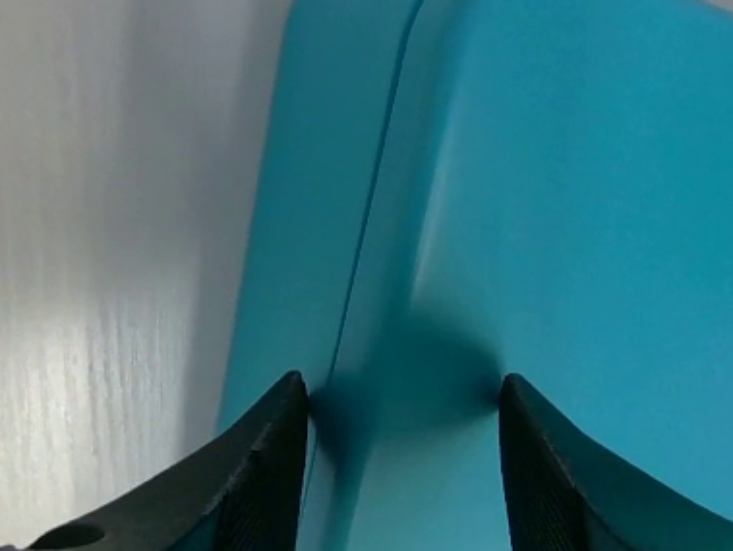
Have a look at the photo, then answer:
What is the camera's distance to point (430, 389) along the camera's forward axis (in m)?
0.138

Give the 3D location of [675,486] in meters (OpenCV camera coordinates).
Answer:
(0.078, 0.053, 0.185)

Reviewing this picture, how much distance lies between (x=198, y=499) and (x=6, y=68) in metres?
0.103

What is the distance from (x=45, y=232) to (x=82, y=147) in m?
0.019

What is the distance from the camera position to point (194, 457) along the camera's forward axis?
10.3 cm

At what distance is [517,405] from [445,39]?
6.1 cm

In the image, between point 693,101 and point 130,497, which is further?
point 693,101

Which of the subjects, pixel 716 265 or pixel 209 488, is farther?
pixel 716 265

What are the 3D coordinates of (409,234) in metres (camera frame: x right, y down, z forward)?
(0.007, -0.007, 0.128)

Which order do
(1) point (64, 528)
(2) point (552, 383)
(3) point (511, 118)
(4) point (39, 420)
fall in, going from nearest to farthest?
1. (1) point (64, 528)
2. (3) point (511, 118)
3. (2) point (552, 383)
4. (4) point (39, 420)

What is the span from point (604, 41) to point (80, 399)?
136mm

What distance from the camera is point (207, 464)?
0.100 meters

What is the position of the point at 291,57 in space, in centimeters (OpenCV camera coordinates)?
(-1.6, -4.7, 16.7)

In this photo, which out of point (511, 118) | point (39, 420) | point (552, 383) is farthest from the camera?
point (39, 420)

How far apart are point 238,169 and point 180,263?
1.01 inches

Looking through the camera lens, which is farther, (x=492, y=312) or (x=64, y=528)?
(x=492, y=312)

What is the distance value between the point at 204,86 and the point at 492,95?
7.1 centimetres

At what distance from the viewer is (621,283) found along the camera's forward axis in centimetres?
15.4

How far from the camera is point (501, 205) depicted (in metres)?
0.133

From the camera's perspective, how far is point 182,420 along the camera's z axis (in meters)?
0.191

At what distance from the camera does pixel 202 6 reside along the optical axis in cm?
16.4

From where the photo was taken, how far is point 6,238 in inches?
6.30

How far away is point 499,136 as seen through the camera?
12.9cm
